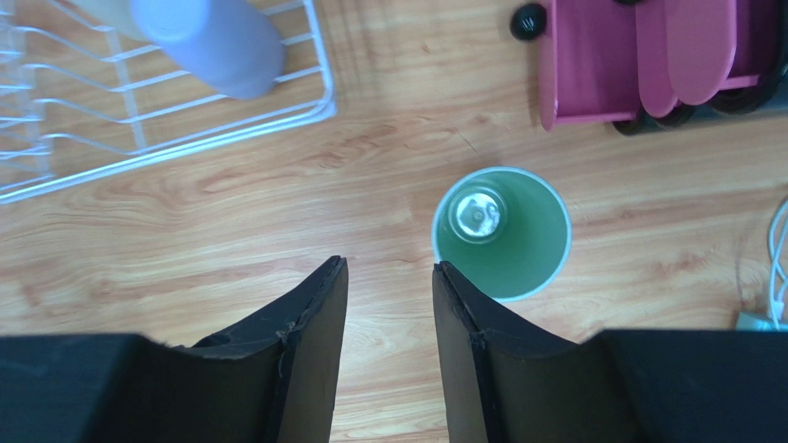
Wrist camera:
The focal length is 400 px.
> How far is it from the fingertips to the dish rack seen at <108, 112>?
40.6 cm
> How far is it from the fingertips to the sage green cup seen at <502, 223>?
25.2 cm
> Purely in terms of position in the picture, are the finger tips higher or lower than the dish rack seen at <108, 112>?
lower
